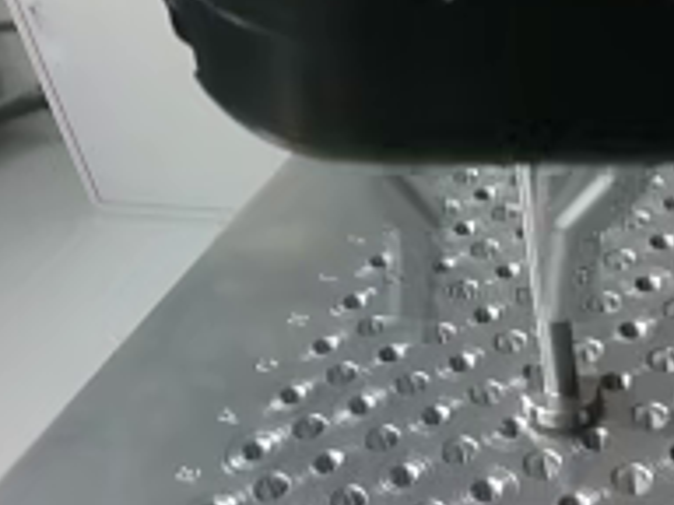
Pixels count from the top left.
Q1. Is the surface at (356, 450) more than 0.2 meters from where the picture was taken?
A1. Yep.

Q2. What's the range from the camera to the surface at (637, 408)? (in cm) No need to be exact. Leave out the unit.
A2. 25

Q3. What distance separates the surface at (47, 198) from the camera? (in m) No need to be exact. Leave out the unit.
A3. 1.94

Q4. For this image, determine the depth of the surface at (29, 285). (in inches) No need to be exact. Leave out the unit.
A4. 67

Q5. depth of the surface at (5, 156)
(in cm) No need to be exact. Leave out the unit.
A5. 212

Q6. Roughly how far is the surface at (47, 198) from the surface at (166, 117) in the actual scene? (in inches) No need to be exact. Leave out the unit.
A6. 15

